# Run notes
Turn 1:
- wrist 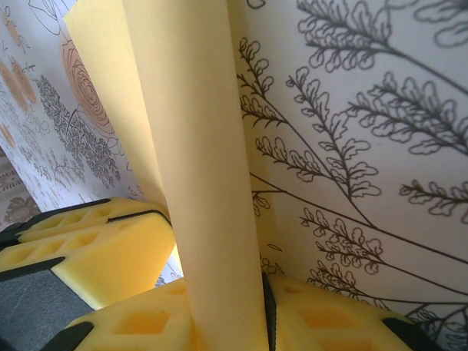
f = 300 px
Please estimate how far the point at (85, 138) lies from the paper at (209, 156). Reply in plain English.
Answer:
The segment joining the point at (85, 138) and the paper at (209, 156) has a length of 12.7 cm.
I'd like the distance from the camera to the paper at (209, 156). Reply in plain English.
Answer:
By my estimate, the paper at (209, 156) is 5.5 cm from the camera.
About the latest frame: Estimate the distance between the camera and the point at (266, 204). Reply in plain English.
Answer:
The point at (266, 204) sits 7.7 cm from the camera.
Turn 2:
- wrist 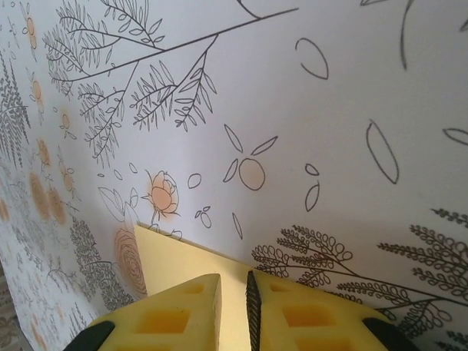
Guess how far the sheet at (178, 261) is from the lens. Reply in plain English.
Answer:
From the lens, the sheet at (178, 261) is about 12.1 cm away.
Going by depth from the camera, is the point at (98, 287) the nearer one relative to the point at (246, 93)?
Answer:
No.
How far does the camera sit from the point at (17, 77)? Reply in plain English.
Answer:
The distance between the lens and the point at (17, 77) is 20.8 cm.
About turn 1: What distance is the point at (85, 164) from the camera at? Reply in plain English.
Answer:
The estimated depth of the point at (85, 164) from the camera is 18.2 cm.
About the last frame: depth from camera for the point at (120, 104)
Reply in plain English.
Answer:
The range from the camera to the point at (120, 104) is 12.2 cm.
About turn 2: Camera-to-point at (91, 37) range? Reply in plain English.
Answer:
The picture puts the point at (91, 37) at a depth of 12.5 cm.
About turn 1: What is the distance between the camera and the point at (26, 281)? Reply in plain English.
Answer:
The z-distance from the camera to the point at (26, 281) is 9.3 cm.
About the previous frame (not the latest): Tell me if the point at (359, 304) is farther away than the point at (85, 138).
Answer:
No.
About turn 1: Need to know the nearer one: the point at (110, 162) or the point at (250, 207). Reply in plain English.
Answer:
For the point at (110, 162) versus the point at (250, 207), closer to the camera is the point at (250, 207).
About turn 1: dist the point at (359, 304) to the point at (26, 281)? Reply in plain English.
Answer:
The point at (359, 304) and the point at (26, 281) are 9.7 cm apart.
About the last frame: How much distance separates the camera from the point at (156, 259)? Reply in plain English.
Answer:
Seen from the camera, the point at (156, 259) lies at a depth of 13.4 cm.
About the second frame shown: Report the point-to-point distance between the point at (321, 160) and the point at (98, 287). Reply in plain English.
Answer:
From the point at (321, 160) to the point at (98, 287) it is 18.6 cm.
